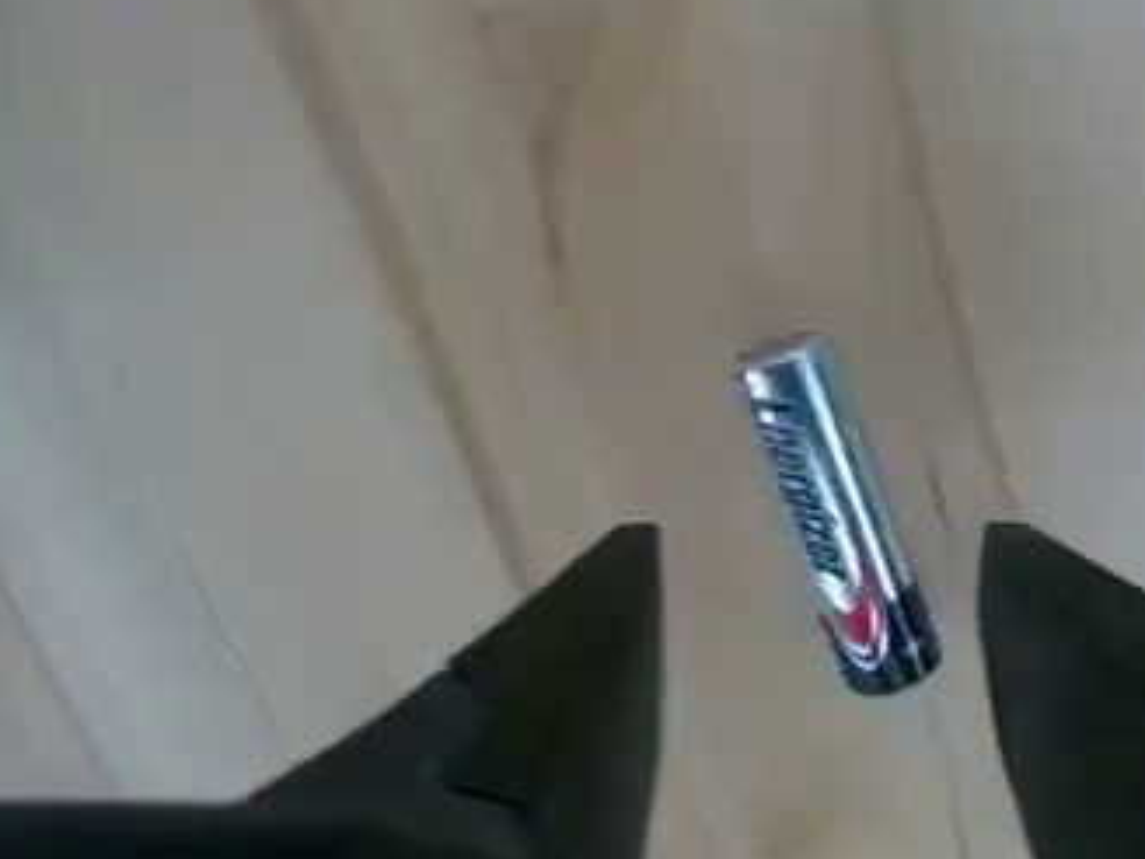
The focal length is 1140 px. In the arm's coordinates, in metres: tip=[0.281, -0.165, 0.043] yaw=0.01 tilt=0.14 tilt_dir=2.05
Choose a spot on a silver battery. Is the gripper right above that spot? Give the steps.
Silver battery: at (829, 518)
Spot straight below the gripper: (809, 449)
Gap right in the image ≈ 0.003 m
Gap up in the image ≈ -0.009 m
Image right, in the arm's axes = (cos(yaw), sin(yaw)) = (cos(0.01), sin(0.01)) = (1.000, 0.010)
Image up, in the arm's axes = (-sin(yaw), cos(yaw)) = (-0.010, 1.000)
Move = gap right × image right + gap up × image up = 0.003 × (1.000, 0.010) + (-0.009) × (-0.010, 1.000) = (0.003, -0.009) m
Goal = tip + move = (0.281, -0.165) + (0.003, -0.009) = (0.284, -0.174) m
Distance to move = √(0.003² + (-0.009)²) = 0.009 m
Lined up (within 0.02 m)? 0.009 < 0.02, so yes
